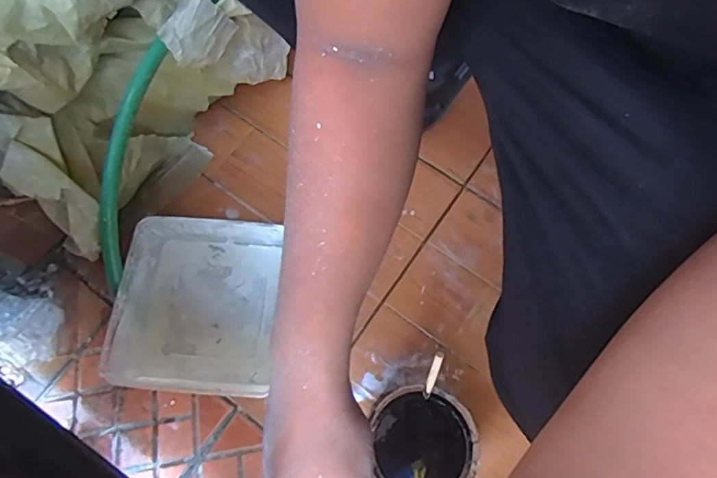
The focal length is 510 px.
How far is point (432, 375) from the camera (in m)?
0.469
